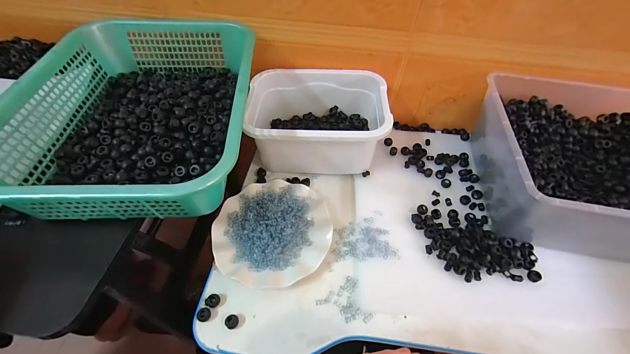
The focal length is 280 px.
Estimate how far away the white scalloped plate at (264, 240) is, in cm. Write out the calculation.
Opposite edges: (210, 233), (332, 233)
True size ≈ 19.4 cm
Size in the image = 332 − 210 = 122 px
Distance from the camera = focal length × true size ÷ size in the image = 280 × 19.4 ÷ 122 = 44.5 cm
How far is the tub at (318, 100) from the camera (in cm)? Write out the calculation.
Opposite edges: (243, 121), (393, 121)
True size ≈ 28.9 cm
Size in the image = 393 − 243 = 150 px
Distance from the camera = focal length × true size ÷ size in the image = 280 × 28.9 ÷ 150 = 53.9 cm
